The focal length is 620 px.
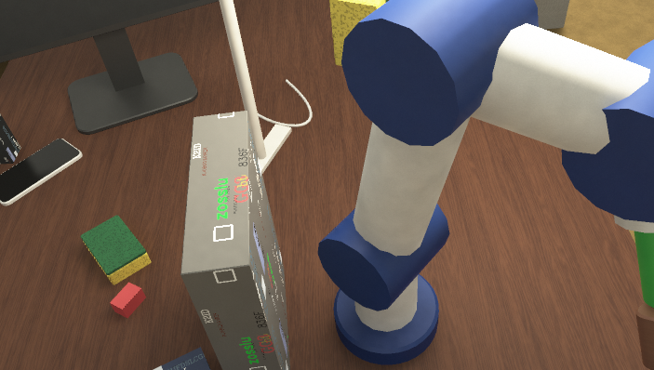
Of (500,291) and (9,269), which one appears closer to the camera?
(500,291)

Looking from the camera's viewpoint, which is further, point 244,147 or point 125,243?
point 125,243

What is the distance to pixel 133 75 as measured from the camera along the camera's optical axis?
1148 mm

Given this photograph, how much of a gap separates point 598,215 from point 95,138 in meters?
0.823

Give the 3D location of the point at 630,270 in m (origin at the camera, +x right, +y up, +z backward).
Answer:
(0.397, -0.111, -0.796)

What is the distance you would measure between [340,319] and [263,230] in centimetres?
16.9

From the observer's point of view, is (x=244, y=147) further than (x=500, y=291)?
No

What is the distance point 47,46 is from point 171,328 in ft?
1.800

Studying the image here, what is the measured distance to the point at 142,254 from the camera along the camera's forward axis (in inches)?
33.64

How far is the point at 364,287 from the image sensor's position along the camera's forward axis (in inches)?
25.20

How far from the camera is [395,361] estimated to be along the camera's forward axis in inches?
28.48

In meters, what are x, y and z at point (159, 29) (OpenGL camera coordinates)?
(-0.352, 0.328, -1.316)

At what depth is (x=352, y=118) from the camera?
41.68 inches

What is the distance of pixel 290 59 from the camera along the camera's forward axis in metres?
1.196

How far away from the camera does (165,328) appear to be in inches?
31.40

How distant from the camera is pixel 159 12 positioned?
3.545 ft

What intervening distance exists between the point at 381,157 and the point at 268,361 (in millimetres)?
251
